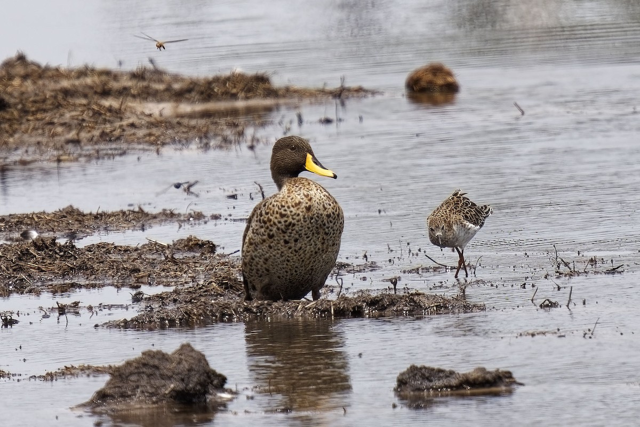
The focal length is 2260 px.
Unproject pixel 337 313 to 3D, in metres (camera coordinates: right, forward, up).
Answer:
(0.13, 16.56, -0.73)

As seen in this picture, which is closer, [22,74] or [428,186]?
[428,186]

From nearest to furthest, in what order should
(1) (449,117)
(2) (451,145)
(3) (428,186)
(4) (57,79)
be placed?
(3) (428,186) < (2) (451,145) < (1) (449,117) < (4) (57,79)

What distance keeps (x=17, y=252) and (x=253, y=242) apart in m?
5.10

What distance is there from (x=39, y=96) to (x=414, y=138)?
1130 centimetres

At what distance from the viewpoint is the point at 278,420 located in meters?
12.0

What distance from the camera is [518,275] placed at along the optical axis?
18266 millimetres

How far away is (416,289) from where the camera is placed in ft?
59.0

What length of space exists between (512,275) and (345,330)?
302 cm

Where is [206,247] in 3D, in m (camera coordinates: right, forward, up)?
(-1.09, 21.81, -0.33)

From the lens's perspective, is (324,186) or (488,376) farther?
(324,186)

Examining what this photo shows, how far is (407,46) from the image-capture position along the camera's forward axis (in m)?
61.7

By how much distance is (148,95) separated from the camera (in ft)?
152

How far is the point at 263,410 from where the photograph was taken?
12391mm

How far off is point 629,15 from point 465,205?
149ft

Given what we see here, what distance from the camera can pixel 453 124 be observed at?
120ft

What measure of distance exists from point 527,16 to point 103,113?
104ft

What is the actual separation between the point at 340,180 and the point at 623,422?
1753 centimetres

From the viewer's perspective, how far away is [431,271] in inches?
768

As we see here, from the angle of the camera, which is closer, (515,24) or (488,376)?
(488,376)

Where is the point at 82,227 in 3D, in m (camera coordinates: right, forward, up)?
(-2.63, 25.02, -0.16)

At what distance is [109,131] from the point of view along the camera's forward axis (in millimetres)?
38594

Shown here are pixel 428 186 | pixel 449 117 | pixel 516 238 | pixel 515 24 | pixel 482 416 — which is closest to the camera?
pixel 482 416
